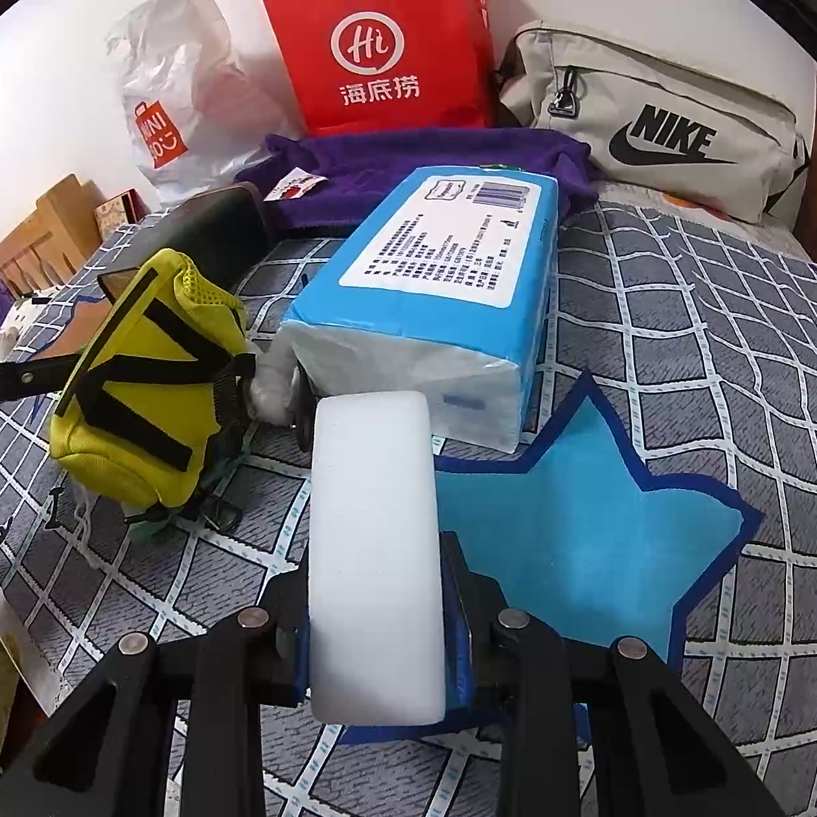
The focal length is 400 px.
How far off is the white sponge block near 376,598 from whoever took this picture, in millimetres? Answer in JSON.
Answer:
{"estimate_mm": 86}
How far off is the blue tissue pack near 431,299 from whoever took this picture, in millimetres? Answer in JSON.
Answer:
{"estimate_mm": 126}
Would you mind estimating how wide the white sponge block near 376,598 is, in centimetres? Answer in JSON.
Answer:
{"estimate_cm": 3.1}
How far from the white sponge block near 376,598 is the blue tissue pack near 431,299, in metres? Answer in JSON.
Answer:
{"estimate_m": 0.094}
